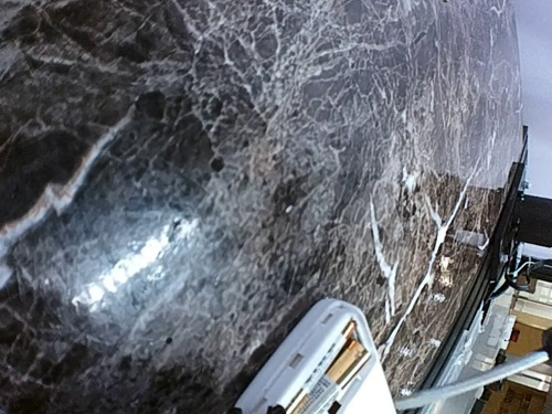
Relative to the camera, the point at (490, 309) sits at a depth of 44.5 centimetres.
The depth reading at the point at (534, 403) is 369.5 centimetres.
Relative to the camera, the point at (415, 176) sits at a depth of 16.7 centimetres.
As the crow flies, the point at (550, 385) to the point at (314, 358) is 553.5 centimetres.
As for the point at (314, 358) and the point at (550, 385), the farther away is the point at (550, 385).
